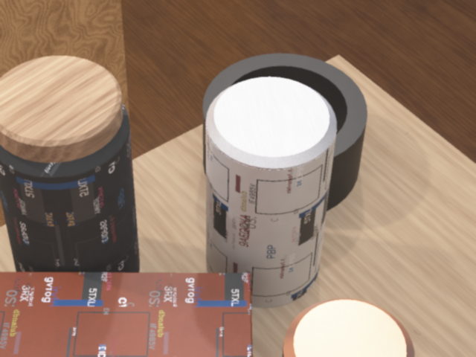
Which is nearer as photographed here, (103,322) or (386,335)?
(386,335)

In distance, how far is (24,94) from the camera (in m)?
0.510

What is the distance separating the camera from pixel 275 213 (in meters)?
0.533

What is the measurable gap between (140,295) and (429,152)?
24.1 cm

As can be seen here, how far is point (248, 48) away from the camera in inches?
79.82

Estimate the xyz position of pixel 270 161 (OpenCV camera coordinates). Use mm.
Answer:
(16, -8, 509)

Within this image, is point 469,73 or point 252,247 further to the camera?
point 469,73

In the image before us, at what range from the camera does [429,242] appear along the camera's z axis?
0.633 meters

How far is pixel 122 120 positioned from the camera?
52.3cm

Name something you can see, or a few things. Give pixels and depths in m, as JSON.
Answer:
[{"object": "can", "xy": [268, 185], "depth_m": 0.518}]

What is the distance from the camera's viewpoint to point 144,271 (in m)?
0.613

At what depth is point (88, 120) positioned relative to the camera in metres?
0.499

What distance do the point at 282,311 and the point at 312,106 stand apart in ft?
0.421

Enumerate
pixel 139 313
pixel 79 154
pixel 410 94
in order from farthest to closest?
pixel 410 94, pixel 139 313, pixel 79 154

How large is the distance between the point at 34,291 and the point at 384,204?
0.755 ft

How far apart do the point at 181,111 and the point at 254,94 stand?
1372 millimetres

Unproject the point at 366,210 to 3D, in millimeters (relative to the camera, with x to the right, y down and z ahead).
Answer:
(79, 20, 649)

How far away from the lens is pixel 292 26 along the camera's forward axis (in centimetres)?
207.7
